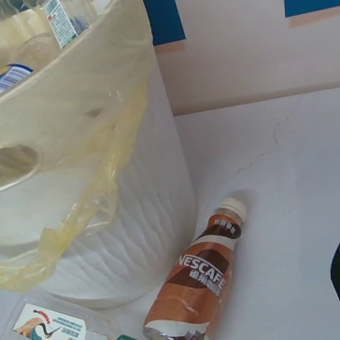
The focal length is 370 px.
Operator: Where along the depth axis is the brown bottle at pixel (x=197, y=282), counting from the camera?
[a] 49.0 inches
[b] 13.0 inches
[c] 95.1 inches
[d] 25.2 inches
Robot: b
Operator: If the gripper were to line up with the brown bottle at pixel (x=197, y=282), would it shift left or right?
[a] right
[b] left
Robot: a
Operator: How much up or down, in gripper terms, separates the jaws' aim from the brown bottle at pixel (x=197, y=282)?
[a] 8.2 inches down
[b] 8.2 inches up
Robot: a
